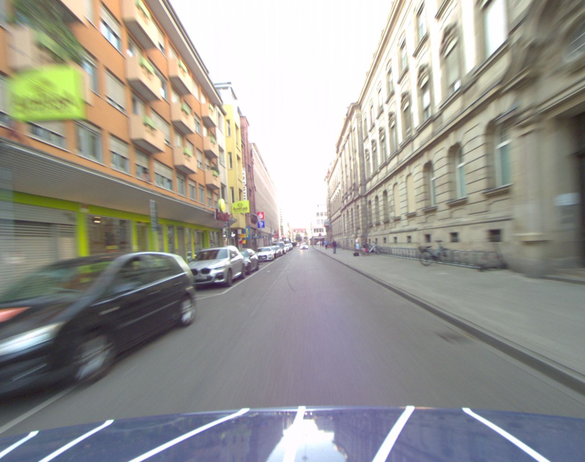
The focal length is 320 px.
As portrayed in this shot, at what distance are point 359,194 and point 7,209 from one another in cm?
3264

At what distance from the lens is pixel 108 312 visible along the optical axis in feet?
14.1

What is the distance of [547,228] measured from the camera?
856 cm

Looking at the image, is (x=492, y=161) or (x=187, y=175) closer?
(x=492, y=161)

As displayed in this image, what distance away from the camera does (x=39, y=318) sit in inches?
151

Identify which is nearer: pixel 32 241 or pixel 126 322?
pixel 126 322

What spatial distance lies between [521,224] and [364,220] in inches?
1082

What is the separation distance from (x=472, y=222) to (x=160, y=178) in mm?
16389

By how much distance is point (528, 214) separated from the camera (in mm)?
8939

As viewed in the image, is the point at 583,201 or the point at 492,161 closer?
the point at 583,201

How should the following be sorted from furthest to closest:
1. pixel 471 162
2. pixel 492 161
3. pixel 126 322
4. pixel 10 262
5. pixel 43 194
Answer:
pixel 471 162 > pixel 492 161 > pixel 43 194 > pixel 10 262 > pixel 126 322

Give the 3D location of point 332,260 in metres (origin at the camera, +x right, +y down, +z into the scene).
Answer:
(3.49, 2.55, 27.43)

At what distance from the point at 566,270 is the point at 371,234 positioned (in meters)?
26.9

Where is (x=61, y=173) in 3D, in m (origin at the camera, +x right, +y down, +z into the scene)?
(-6.26, -1.55, 9.01)

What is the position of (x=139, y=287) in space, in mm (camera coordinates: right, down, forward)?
(-2923, 1100, 6193)

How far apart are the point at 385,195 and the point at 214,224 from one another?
15636mm

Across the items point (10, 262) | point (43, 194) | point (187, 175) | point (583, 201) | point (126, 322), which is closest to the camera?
point (126, 322)

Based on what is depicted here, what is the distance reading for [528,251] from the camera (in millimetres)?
8926

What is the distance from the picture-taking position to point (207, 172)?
2651cm

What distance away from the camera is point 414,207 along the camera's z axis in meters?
21.8

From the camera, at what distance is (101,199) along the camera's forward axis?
11567 mm

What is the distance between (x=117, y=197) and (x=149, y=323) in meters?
8.77

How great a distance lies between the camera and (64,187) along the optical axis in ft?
31.6
